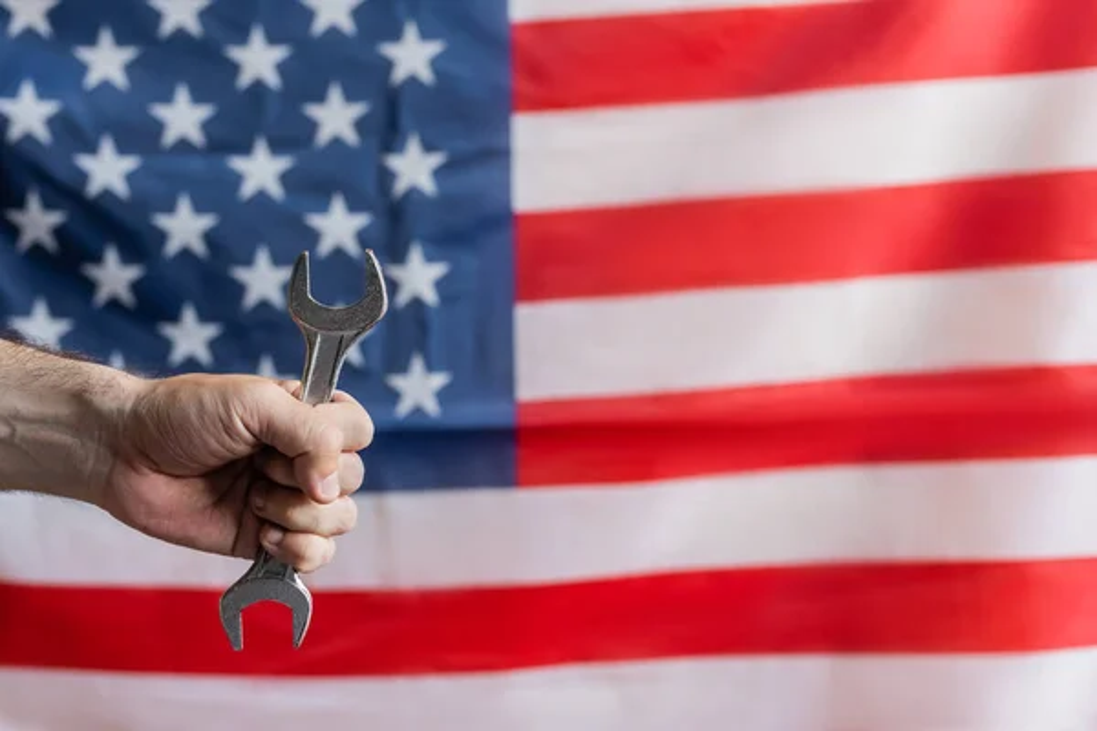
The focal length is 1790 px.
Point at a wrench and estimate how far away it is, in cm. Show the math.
Pixel: (313, 390)
Edges: (240, 649), (368, 251)
Span in the image = √((368 − 240)² + (649 − 251)²) = 418 px
True span ≈ 18.5 cm
Distance from the camera = focal length × true span ÷ span in the image = 1790 × 18.5 ÷ 418 = 79.2 cm
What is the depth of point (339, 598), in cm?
110.1
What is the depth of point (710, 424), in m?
1.060
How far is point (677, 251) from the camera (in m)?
1.051
